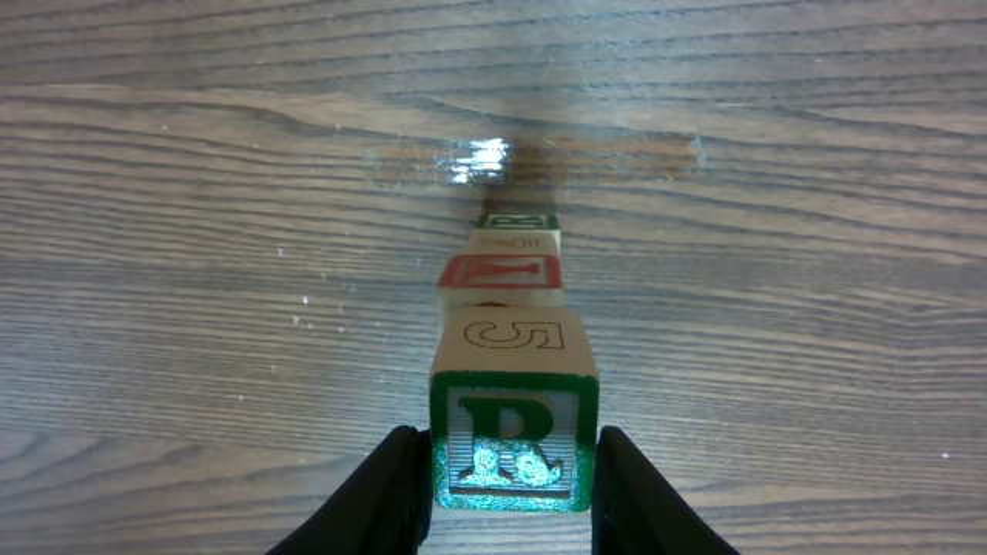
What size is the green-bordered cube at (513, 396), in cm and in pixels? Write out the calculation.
Physical size: about 3.9 cm
Endpoints: (511, 510), (516, 309)
Size in the image = sqrt((516 - 511)^2 + (510 - 309)^2) = 201 px
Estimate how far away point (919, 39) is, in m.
0.172
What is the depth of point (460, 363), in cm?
9.1
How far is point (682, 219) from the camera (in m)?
0.196
